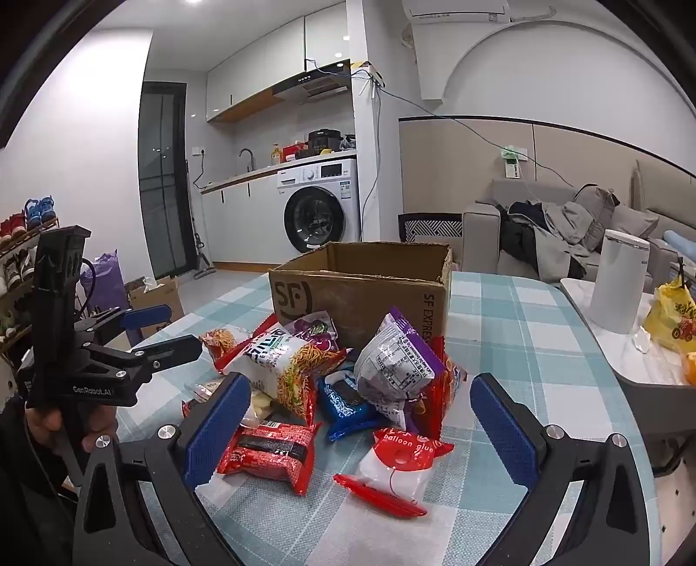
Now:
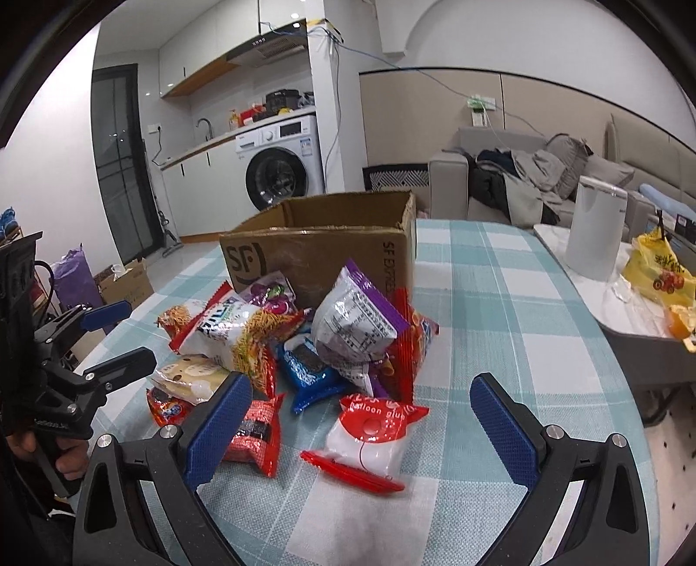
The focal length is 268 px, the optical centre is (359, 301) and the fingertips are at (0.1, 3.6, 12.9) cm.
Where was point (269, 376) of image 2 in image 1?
[309, 405]
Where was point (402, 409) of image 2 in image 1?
[431, 443]
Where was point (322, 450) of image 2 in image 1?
[354, 475]
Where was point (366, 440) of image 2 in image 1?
[396, 468]
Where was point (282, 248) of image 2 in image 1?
[329, 290]
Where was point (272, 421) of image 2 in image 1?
[309, 445]
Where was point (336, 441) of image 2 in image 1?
[368, 467]
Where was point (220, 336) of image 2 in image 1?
[268, 363]
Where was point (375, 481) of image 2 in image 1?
[400, 505]
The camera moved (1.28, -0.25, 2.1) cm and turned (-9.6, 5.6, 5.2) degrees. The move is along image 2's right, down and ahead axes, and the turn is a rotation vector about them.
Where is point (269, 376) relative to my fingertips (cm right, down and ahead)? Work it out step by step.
Match in image 1: (309, 405)
Lens distortion: too large to triangulate
Depth by eye ≈ 18.0 cm
Right of the camera ≈ -6.5 cm
Down from the camera ≈ 5.5 cm
From the fingertips = (right, down, depth) − fingertips = (-6.5, 5.5, 18.0) − (0.1, 3.6, 12.9) = (-6.6, 1.9, 5.1) cm
Would the fingertips close on that exact spot? no
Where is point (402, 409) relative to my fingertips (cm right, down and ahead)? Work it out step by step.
Match in image 1: (431, 443)
Lens distortion: too large to triangulate
Depth by eye ≈ 15.0 cm
Right of the camera ≈ 2.5 cm
Down from the camera ≈ 6.5 cm
From the fingertips = (right, down, depth) − fingertips = (2.5, 6.5, 15.0) − (0.1, 3.6, 12.9) = (2.4, 2.9, 2.1) cm
Would the fingertips close on that exact spot? no
